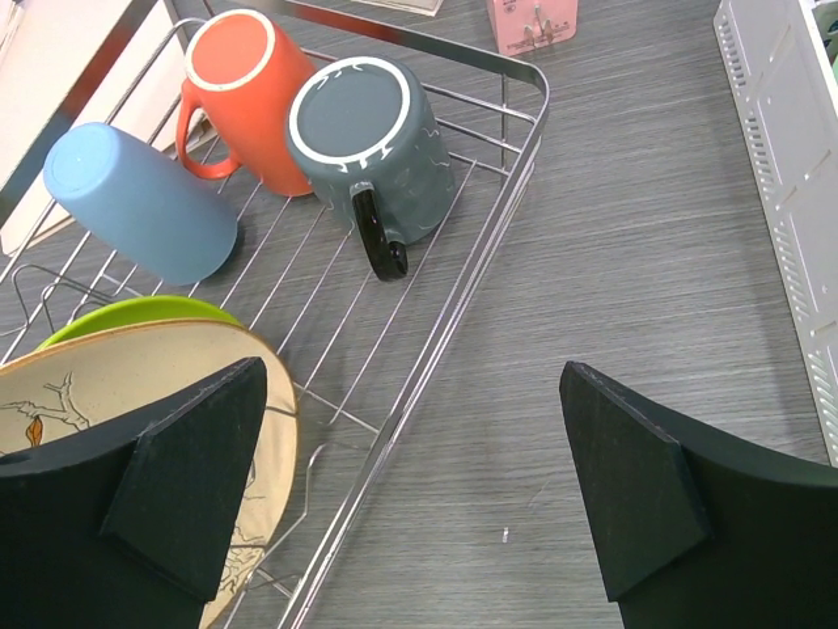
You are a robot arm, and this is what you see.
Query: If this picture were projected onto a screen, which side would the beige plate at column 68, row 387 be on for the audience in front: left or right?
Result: Left.
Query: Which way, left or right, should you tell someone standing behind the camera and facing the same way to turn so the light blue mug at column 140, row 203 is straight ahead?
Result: Left.
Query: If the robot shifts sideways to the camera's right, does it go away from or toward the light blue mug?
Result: Away from.
